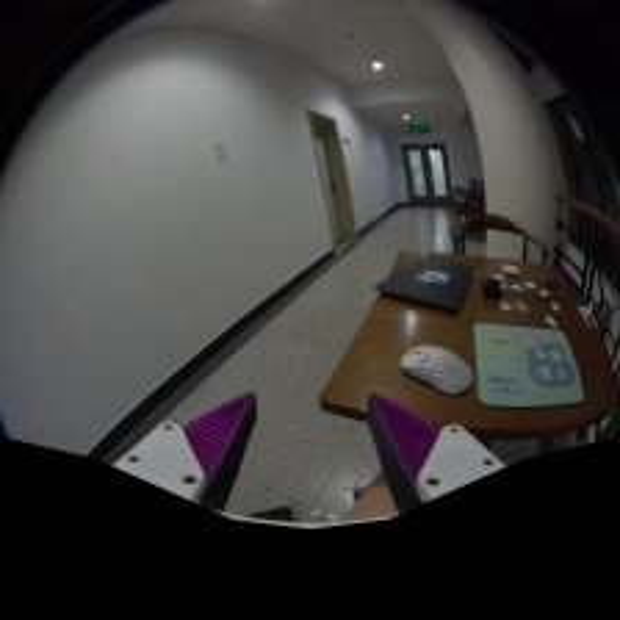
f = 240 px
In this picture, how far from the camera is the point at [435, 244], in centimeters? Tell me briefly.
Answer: The point at [435, 244] lies at roughly 326.0 cm from the camera.
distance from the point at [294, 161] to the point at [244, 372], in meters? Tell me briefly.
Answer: The distance of the point at [294, 161] from the point at [244, 372] is about 2.243 m.
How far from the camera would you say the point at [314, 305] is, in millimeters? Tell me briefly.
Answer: In camera coordinates, the point at [314, 305] has a depth of 2307 mm.
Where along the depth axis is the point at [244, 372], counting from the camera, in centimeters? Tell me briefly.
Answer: From where the picture was taken, the point at [244, 372] is about 163.4 cm away.
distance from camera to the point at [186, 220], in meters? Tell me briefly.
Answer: The point at [186, 220] lies at roughly 1.465 m from the camera.
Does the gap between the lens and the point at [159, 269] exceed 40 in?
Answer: yep
